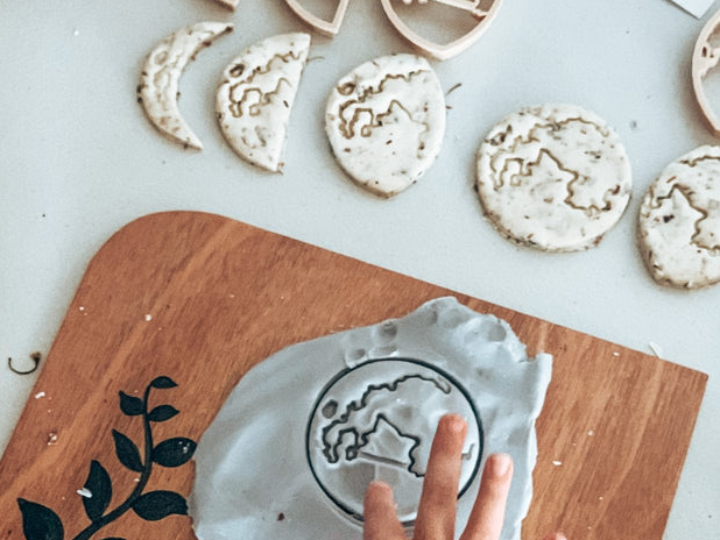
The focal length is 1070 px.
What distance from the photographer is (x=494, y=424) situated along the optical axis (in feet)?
2.14

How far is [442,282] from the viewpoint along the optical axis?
2.33ft

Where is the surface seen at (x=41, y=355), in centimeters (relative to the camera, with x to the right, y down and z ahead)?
(-21, 5, 71)

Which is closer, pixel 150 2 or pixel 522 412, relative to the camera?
pixel 522 412

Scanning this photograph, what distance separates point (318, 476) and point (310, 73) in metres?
0.29

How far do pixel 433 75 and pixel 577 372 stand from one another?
23 cm

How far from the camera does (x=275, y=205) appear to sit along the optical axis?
0.74 meters

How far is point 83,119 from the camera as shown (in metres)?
0.76

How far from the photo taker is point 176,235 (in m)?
0.72

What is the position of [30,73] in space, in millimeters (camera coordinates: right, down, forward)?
(-234, -140, 776)

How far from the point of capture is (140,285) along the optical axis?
711mm

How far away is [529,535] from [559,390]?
0.09 meters

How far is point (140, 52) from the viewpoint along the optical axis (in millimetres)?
772

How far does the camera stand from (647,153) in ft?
2.39

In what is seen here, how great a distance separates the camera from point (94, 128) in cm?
76

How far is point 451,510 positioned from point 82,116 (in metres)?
0.42

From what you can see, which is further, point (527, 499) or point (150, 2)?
point (150, 2)

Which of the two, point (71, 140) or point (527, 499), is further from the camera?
point (71, 140)

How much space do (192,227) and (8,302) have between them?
13 cm

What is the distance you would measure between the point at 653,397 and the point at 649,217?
12cm

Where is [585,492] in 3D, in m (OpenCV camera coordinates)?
(0.14, 0.14, 0.66)
